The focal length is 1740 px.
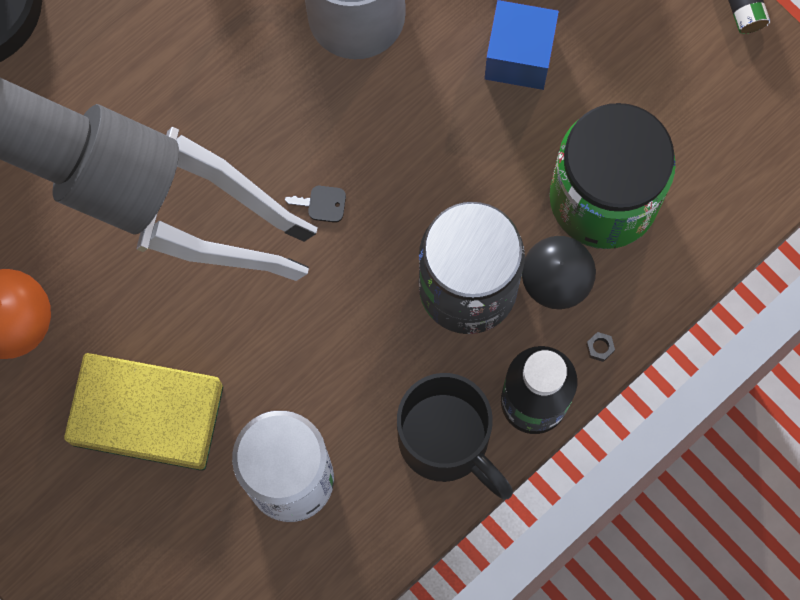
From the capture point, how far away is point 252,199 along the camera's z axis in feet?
4.121

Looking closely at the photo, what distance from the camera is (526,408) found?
49.40 inches

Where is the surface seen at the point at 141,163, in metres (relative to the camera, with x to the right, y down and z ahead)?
(-0.175, -0.092, 1.177)

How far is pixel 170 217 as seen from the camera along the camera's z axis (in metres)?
1.381

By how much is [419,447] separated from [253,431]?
166 mm

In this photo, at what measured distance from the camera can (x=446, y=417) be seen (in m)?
1.337

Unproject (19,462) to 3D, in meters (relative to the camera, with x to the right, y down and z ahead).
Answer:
(-0.292, 0.125, 1.337)

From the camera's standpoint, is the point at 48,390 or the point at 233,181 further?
the point at 48,390

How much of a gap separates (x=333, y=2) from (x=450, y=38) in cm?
14.2

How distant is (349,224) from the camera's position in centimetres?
137.8

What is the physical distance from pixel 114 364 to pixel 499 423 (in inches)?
11.72

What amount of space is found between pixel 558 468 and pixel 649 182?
1040 millimetres

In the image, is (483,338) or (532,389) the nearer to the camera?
(532,389)

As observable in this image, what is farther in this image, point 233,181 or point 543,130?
point 543,130

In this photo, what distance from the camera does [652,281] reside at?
1.365 meters

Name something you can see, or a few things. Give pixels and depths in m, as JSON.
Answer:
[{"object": "jar", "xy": [470, 267], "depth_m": 1.247}]

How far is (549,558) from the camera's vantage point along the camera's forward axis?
34.13 inches

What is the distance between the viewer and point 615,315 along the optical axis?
1.359 m
